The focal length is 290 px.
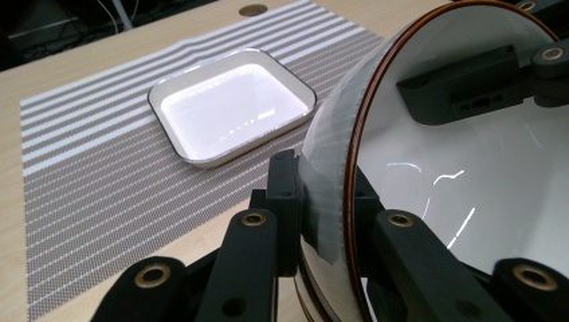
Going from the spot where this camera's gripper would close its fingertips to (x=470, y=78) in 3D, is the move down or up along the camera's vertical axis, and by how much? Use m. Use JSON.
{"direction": "up", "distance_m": 0.034}

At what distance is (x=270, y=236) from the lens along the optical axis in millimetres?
65

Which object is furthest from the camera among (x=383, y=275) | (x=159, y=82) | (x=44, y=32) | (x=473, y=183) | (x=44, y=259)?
(x=44, y=32)

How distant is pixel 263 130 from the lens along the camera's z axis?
0.976 feet

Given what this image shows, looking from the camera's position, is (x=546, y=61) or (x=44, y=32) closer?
(x=546, y=61)

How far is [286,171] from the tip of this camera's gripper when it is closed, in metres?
0.02

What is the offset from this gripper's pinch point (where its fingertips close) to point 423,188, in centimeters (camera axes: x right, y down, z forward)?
(5.9, 0.6, 3.1)

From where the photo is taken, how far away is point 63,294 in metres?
0.21

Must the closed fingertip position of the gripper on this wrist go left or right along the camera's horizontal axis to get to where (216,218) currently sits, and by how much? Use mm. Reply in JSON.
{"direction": "left", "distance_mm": 65}

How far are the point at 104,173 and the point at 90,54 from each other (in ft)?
0.88

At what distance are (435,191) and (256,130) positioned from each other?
0.19 metres

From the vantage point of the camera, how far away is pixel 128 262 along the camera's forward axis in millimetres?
219

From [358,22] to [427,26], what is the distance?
393mm

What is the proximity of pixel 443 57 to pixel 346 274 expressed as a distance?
0.255ft

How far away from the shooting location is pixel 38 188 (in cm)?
27.3

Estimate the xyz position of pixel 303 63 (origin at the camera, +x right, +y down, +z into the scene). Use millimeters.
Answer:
(25, -125, 373)

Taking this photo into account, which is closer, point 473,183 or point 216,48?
point 473,183

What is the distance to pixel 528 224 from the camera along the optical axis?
136 mm

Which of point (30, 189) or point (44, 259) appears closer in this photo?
point (44, 259)

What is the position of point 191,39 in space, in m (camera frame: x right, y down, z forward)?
(-0.142, -0.185, 0.440)

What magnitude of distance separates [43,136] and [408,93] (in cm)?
38.1

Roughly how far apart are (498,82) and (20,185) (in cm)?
37.3

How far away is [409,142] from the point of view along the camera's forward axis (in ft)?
0.45

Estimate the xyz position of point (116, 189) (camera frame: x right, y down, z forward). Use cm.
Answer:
(-15.4, 2.6, 26.4)

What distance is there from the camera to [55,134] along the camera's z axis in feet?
1.05

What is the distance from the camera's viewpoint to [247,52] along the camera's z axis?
0.37 metres

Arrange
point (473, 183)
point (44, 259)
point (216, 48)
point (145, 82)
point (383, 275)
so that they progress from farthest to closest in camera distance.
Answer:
1. point (216, 48)
2. point (145, 82)
3. point (44, 259)
4. point (473, 183)
5. point (383, 275)
